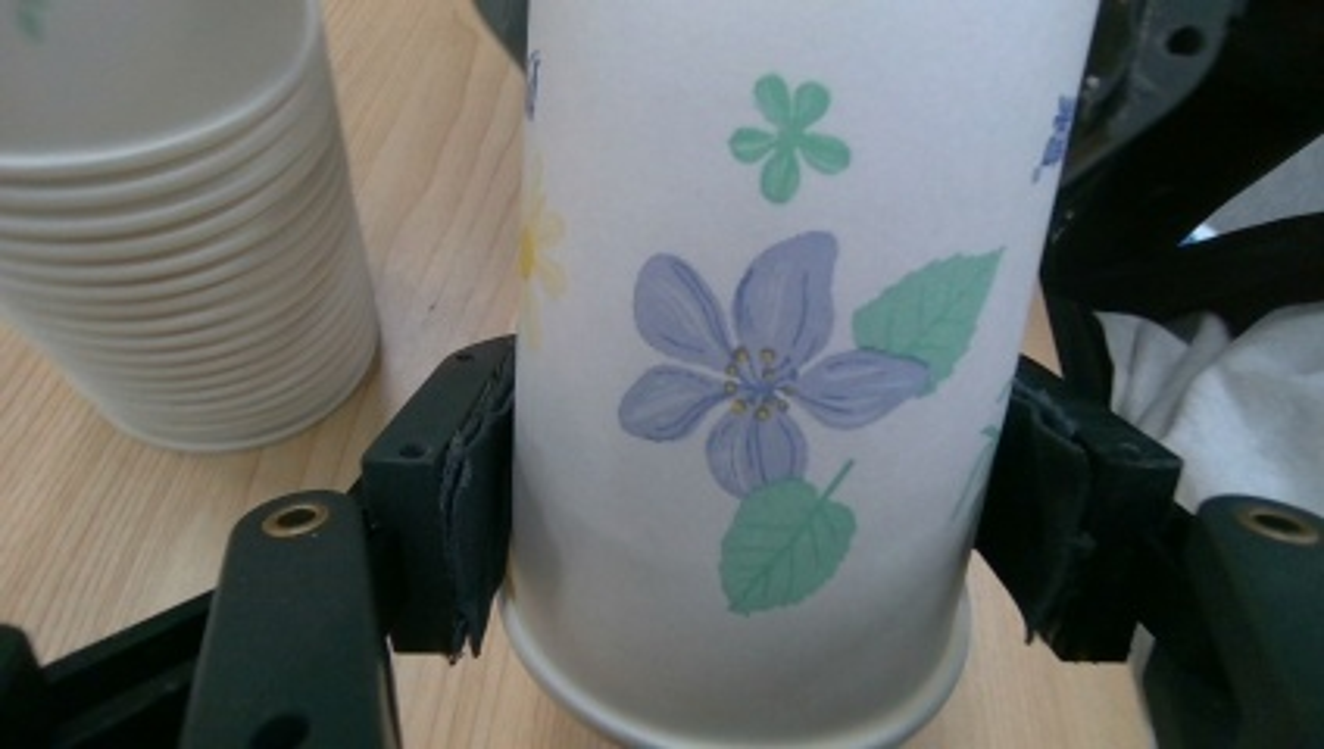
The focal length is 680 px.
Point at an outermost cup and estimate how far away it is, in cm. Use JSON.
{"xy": [791, 151], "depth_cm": 5.7}
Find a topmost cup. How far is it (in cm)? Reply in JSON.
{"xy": [107, 113], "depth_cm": 9.1}
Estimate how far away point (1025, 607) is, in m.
0.081
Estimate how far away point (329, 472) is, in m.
0.172
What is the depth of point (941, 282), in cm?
6.2
